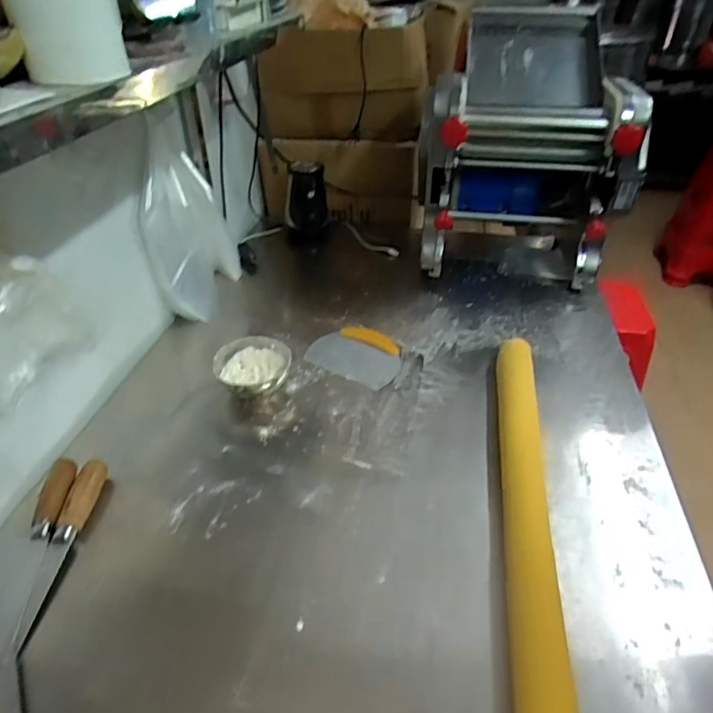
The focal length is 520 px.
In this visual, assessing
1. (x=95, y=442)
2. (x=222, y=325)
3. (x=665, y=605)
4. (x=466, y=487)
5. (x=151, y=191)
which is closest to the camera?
(x=665, y=605)

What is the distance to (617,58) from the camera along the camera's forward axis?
1556mm

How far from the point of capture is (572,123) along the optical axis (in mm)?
909

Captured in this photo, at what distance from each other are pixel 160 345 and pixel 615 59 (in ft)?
5.11

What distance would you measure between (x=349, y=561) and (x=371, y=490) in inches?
3.75

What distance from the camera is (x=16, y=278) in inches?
21.57

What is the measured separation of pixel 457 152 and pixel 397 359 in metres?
0.38

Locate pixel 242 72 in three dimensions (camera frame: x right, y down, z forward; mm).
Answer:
(-252, -630, 1144)

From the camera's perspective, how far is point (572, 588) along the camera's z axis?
541 mm

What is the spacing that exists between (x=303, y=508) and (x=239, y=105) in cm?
96.6

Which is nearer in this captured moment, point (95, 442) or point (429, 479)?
point (429, 479)

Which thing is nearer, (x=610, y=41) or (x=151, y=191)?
(x=151, y=191)

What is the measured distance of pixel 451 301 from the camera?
100.9 centimetres

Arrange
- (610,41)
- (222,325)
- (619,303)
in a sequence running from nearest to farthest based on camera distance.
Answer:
(222,325)
(619,303)
(610,41)

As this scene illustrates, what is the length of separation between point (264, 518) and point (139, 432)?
1.003 ft

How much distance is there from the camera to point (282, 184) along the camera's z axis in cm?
135.9

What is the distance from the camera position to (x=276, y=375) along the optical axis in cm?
79.1

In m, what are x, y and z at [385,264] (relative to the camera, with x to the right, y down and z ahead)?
(0.068, -0.214, 1.192)

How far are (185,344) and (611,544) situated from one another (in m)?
0.80

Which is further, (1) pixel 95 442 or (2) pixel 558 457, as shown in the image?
(1) pixel 95 442

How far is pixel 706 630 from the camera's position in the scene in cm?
50.8

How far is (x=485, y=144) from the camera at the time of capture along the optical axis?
0.94 metres

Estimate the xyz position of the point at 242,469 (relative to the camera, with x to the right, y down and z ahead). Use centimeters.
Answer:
(-14.6, 14.5, 66.4)
